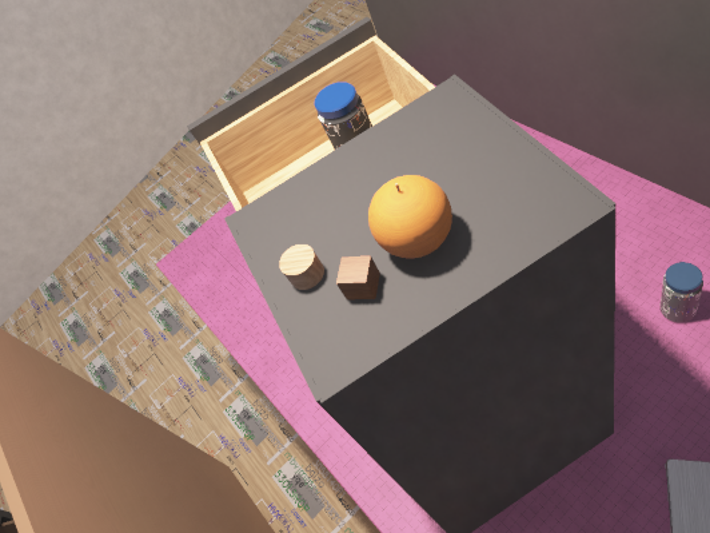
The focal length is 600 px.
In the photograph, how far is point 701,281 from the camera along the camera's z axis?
951 mm

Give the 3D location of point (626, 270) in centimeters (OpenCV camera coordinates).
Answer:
(51.9, 0.7, 112.6)

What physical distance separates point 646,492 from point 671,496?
0.036 meters

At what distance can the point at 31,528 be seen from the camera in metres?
0.894

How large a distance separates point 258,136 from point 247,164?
48mm

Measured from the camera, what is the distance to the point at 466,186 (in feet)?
1.943

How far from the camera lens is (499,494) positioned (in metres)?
0.906

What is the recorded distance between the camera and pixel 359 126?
2.582 ft

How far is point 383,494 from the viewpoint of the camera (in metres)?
1.047

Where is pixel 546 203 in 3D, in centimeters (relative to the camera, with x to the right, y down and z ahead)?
(17.8, -5.8, 54.8)

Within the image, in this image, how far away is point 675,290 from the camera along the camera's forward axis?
964 millimetres

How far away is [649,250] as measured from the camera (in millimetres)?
1133

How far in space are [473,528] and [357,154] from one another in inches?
25.12

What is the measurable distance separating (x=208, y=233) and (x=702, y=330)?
3.766ft

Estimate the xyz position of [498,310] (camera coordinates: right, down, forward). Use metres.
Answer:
(0.131, 0.040, 0.545)

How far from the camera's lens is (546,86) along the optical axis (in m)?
1.255
